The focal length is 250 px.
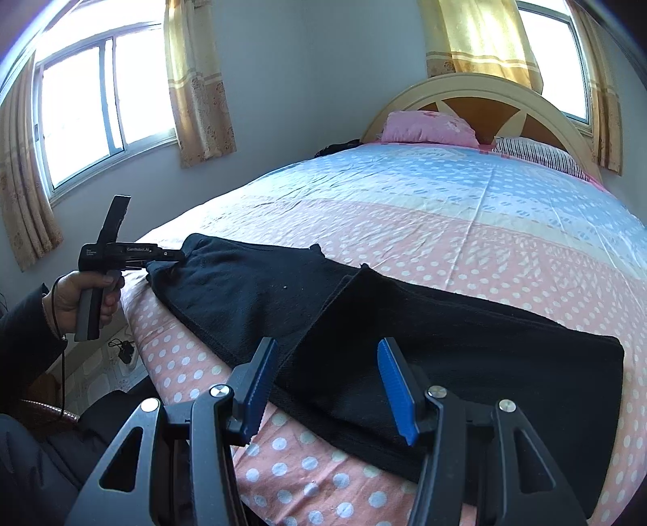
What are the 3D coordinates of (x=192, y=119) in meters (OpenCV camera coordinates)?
(-0.776, -0.922, 1.062)

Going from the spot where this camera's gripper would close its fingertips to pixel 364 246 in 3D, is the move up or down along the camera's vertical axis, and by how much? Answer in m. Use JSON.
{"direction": "up", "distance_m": 0.079}

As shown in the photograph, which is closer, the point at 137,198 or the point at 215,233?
the point at 215,233

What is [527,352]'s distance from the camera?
12.9cm

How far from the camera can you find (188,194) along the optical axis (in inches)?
51.47

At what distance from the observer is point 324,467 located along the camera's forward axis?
0.386 feet

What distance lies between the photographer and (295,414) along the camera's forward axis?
0.145 m

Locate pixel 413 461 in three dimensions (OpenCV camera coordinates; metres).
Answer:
(0.048, 0.100, 0.103)

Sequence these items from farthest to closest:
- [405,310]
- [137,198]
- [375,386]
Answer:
1. [137,198]
2. [405,310]
3. [375,386]

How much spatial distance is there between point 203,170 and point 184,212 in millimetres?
290

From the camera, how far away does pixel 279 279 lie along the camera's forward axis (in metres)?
0.261

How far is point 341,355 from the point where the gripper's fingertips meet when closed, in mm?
45

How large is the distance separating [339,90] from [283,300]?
2190 millimetres

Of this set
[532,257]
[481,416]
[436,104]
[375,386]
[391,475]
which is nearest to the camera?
[481,416]

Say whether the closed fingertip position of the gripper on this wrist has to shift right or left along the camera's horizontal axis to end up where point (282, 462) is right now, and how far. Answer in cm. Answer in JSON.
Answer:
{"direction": "left", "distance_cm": 2.8}

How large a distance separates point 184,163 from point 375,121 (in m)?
1.433

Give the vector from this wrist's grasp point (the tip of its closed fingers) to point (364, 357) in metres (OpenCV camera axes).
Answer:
(0.026, 0.019, 0.038)

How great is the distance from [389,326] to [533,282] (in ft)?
0.603

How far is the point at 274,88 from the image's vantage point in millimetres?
1500

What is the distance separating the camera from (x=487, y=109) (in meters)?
1.103

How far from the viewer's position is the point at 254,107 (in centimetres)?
143.9

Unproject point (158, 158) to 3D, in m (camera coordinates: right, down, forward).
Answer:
(-0.980, -0.699, 1.082)

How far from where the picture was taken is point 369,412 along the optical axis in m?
0.133

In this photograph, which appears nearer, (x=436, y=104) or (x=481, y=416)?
(x=481, y=416)

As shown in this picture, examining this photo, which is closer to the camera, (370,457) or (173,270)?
(370,457)

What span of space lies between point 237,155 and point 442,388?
1791 millimetres

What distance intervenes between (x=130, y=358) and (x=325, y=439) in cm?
130.3
